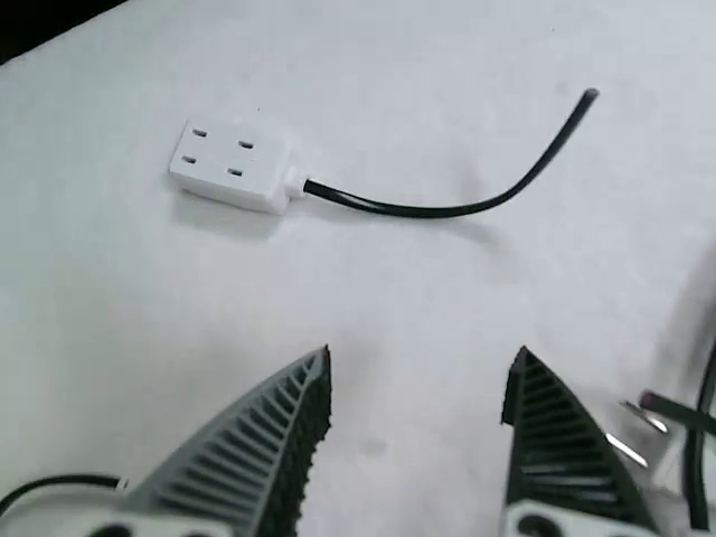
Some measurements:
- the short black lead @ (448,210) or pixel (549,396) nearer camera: Pixel (549,396)
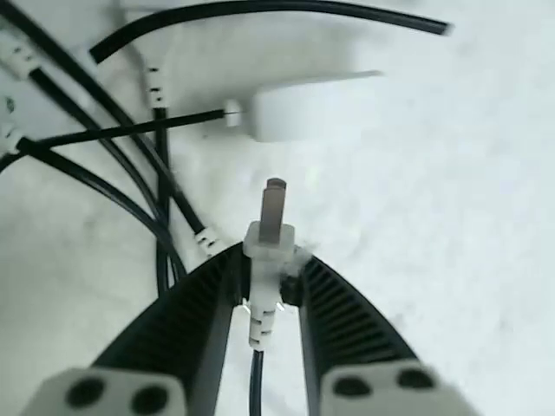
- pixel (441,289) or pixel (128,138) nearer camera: Pixel (128,138)
